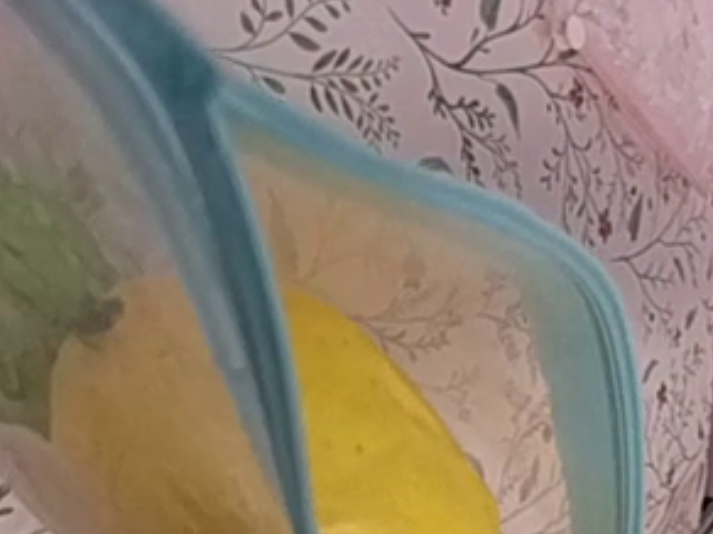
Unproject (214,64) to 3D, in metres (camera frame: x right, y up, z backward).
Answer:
(-0.038, 0.055, -0.219)

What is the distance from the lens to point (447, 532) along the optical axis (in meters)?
0.122

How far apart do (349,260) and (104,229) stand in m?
0.094

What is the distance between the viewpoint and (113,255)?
19.5 centimetres

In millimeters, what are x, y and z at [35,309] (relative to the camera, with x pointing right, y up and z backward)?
(-71, -10, -177)

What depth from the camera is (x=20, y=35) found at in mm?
173

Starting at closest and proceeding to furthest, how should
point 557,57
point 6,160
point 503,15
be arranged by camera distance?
point 6,160, point 503,15, point 557,57

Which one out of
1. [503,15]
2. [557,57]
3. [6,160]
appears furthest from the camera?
[557,57]

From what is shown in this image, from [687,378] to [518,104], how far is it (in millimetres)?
326

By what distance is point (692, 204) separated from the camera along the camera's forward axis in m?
0.566

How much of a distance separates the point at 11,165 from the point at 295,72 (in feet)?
0.321

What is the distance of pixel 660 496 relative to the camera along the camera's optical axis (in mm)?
548

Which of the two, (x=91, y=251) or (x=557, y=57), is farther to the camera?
(x=557, y=57)

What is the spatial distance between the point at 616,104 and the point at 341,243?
0.240 metres

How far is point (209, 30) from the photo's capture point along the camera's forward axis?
21.6 centimetres

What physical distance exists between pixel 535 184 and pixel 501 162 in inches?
1.30

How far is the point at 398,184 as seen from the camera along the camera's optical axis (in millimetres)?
284

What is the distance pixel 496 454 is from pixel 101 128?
22.8 cm

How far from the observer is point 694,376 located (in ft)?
1.949

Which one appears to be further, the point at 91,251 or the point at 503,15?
the point at 503,15

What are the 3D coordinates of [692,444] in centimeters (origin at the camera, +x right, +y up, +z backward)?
(26.1, -14.0, -60.7)

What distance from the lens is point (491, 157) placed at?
0.334m

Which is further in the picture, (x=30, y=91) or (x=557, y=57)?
(x=557, y=57)
